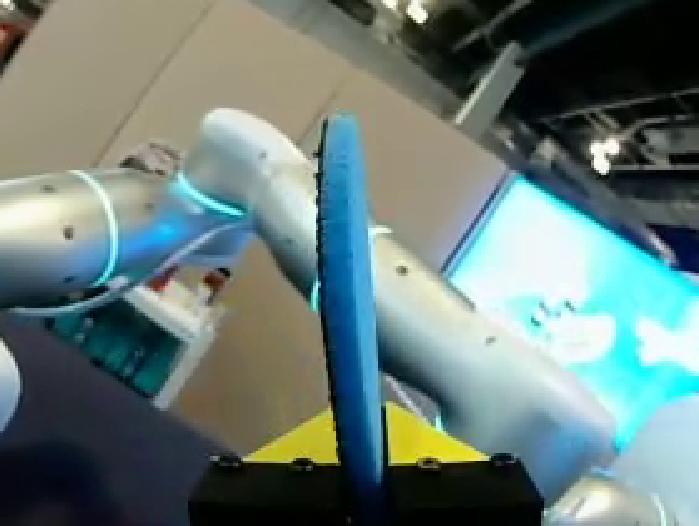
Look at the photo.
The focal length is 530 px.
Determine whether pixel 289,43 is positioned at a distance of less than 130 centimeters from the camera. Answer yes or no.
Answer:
No.
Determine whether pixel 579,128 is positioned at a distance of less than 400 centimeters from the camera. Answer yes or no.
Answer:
No.
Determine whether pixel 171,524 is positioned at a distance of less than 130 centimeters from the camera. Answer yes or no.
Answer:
Yes.
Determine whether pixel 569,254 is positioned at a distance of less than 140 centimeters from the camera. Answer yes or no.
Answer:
No.
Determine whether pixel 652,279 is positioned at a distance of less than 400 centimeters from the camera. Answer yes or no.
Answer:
Yes.
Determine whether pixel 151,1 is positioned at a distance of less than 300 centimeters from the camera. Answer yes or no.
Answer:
Yes.
